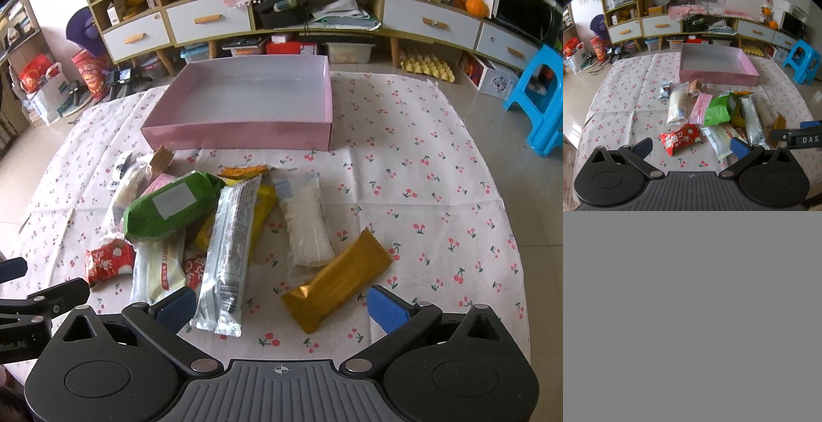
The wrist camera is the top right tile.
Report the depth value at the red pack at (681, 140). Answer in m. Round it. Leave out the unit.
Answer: 0.23
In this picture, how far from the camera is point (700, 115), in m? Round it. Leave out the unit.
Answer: 0.24
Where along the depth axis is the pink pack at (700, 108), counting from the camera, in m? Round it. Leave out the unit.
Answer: 0.25
